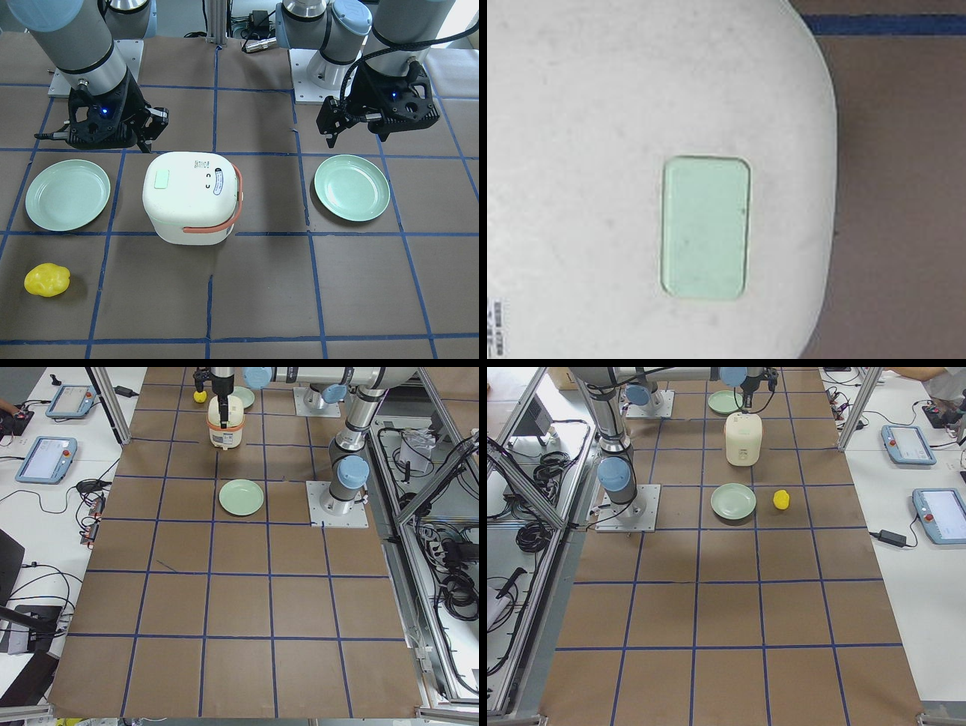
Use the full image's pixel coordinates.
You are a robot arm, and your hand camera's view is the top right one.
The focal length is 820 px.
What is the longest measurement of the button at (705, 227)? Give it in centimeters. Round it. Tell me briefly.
Physically, the button at (705, 227) is about 5 centimeters in length.
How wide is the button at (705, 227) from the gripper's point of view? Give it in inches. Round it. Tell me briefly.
The span of the button at (705, 227) from edge to edge is 1 inch.
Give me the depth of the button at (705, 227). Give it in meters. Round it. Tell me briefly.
The z-distance from the camera to the button at (705, 227) is 0.25 meters.
